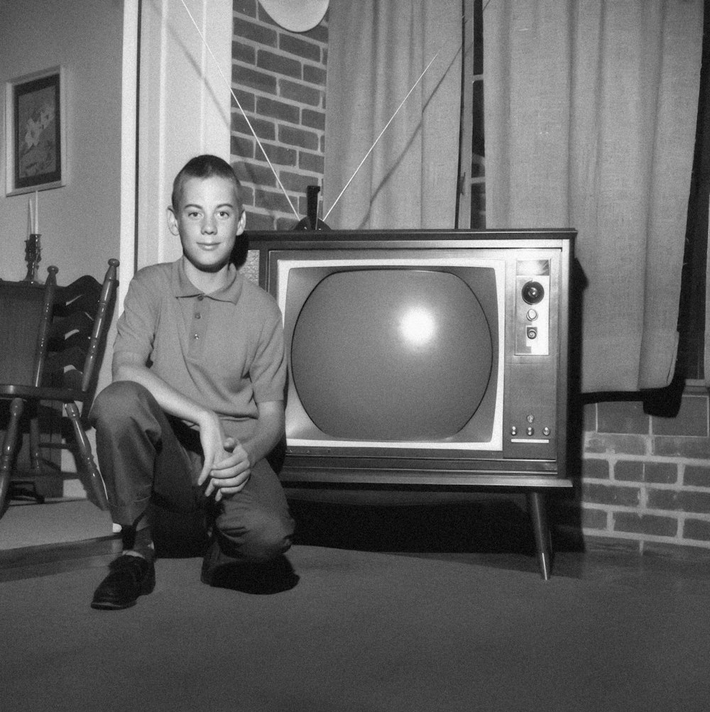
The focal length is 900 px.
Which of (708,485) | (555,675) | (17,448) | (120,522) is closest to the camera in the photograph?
(555,675)

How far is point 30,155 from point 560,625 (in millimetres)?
2838

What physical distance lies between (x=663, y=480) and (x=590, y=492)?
0.17 metres

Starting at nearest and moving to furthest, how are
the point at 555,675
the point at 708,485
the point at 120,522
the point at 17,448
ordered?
the point at 555,675
the point at 120,522
the point at 708,485
the point at 17,448

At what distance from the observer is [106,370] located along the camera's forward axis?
10.1 feet

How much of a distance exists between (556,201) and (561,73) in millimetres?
296

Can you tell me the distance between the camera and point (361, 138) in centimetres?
235

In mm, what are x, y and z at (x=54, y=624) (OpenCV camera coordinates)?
(-441, 394, 1316)

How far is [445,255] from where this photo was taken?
5.45ft

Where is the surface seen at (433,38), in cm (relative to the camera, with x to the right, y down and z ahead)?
(20, -80, 225)

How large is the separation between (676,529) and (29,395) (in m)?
1.78

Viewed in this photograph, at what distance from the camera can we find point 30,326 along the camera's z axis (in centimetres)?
301

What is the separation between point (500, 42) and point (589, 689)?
1.56 m

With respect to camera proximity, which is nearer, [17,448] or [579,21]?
[579,21]

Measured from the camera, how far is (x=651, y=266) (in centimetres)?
196

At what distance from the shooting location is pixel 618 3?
2002 mm

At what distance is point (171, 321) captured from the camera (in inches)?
64.0

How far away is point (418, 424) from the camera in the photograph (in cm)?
169

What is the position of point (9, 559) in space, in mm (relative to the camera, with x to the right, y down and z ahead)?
(-710, 417, 1842)

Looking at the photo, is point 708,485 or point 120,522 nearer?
point 120,522

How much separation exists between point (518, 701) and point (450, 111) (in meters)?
1.55

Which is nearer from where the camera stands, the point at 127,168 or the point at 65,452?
the point at 127,168

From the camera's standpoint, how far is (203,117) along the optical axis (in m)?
2.20
